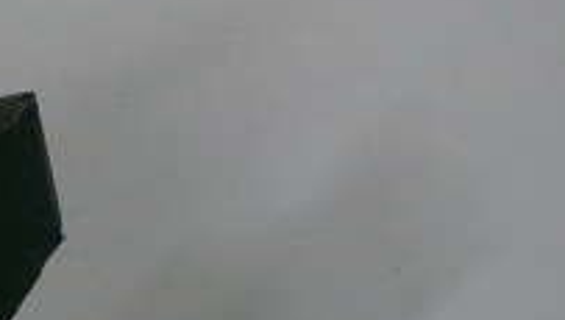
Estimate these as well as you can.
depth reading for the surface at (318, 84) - 183 mm
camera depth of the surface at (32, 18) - 185 mm
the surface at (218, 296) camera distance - 150 mm
